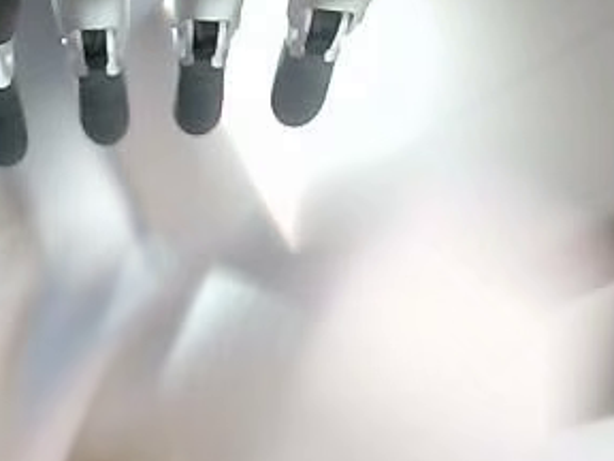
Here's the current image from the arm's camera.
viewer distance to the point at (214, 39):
0.18 metres.
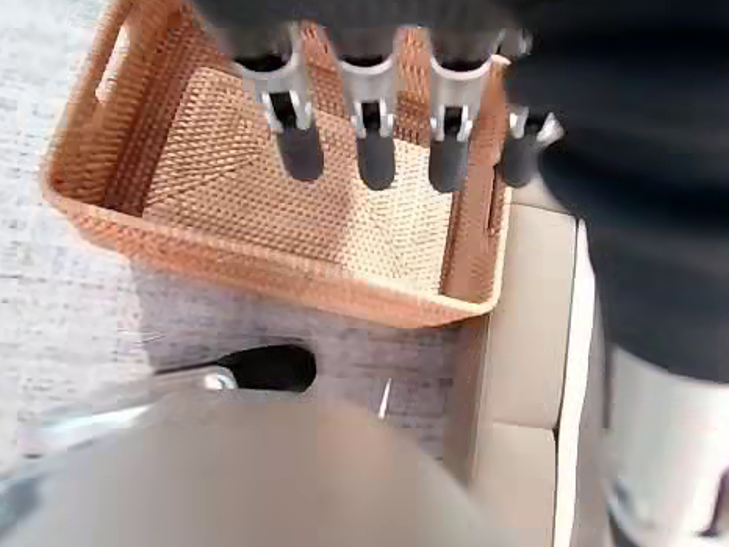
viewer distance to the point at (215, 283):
0.62 metres.
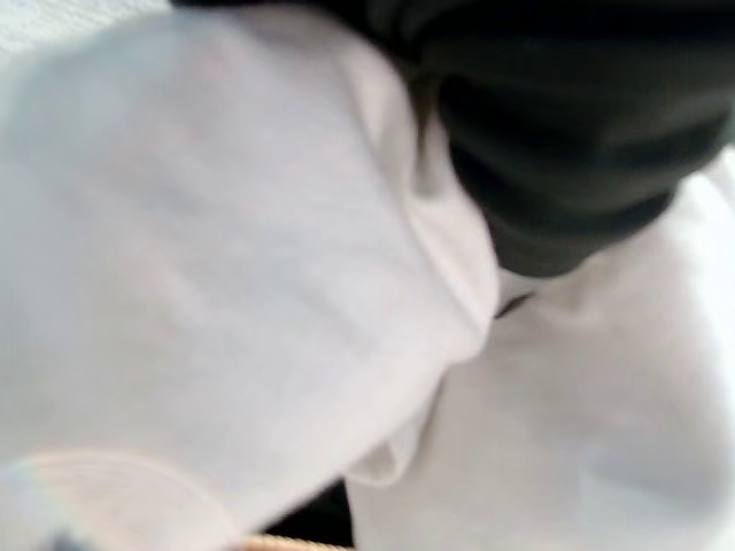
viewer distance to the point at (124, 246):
0.07 metres.
